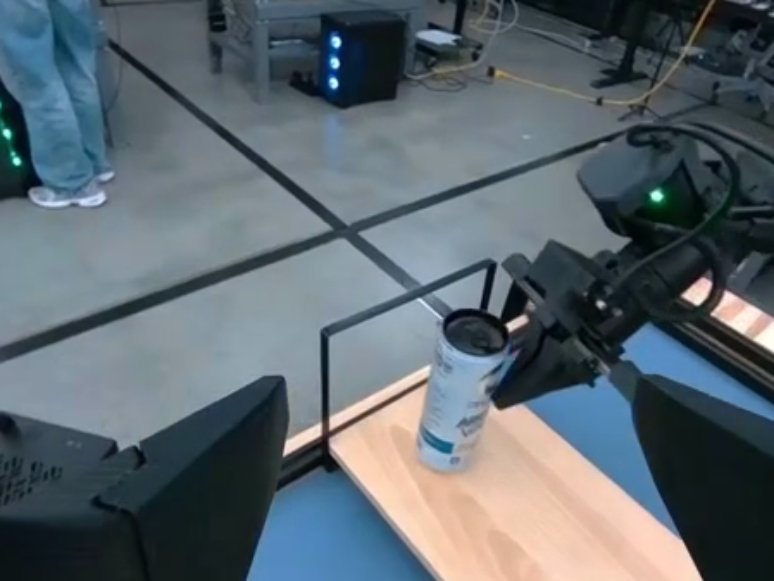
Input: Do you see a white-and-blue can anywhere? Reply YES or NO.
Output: YES.
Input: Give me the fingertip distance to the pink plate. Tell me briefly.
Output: This image doesn't seem to have a pink plate in it.
